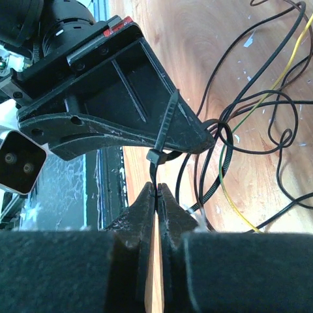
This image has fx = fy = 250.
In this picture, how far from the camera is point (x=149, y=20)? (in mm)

413 mm

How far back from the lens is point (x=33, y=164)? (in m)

0.213 m

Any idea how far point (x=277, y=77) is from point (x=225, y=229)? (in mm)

139 mm

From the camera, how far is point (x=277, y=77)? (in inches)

8.5 in

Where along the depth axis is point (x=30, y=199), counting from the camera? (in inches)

28.8 in

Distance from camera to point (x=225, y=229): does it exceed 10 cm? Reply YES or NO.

YES

